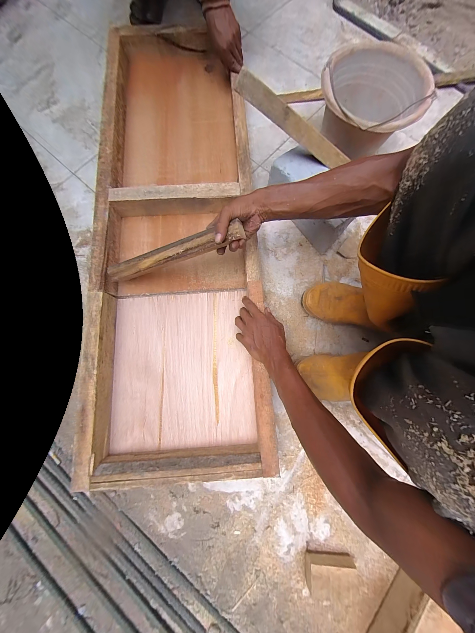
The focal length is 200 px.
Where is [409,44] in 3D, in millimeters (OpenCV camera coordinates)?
(611, -967, 710)

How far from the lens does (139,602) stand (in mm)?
411

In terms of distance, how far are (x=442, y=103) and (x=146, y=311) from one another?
3.717 ft

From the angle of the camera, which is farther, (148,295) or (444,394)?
(148,295)

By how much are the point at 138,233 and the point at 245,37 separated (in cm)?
83.4

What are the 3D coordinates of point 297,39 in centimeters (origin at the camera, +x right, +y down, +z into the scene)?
(21.1, -98.1, 70.8)

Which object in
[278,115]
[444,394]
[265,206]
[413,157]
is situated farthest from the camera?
[278,115]

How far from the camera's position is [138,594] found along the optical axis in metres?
0.413

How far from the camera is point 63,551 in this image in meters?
0.428

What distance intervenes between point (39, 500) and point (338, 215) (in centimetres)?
87.0

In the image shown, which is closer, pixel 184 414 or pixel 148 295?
pixel 184 414

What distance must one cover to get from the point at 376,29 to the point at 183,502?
62.56 inches

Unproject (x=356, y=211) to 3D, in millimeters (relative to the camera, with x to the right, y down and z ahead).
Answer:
(210, -186, 353)

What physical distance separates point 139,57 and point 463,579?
1179mm

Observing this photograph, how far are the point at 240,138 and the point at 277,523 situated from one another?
0.953 m

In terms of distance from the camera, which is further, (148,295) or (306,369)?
(148,295)

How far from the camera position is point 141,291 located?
0.526 meters

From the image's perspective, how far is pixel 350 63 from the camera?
19.11 inches

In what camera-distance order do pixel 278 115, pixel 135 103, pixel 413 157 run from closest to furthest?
pixel 413 157 → pixel 278 115 → pixel 135 103

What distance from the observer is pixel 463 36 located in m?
0.772

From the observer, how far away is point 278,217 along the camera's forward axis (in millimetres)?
390

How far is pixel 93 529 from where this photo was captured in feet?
1.413

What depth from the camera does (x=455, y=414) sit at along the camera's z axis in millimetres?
120
